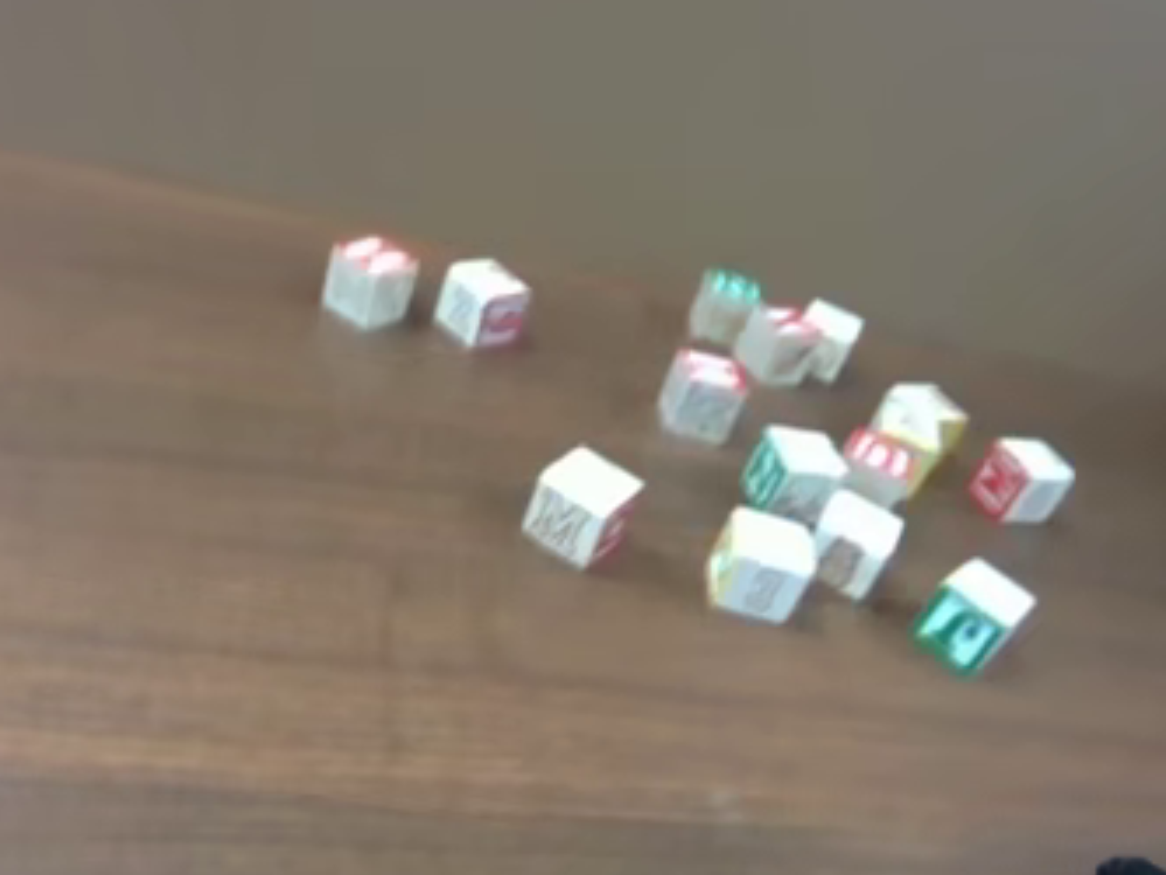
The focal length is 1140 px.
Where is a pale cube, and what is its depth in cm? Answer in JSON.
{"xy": [369, 271], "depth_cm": 50.8}
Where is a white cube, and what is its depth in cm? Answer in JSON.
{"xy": [765, 547], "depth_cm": 42.1}
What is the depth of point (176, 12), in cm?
54.2
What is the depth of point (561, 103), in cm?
59.7
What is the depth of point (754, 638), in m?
0.424
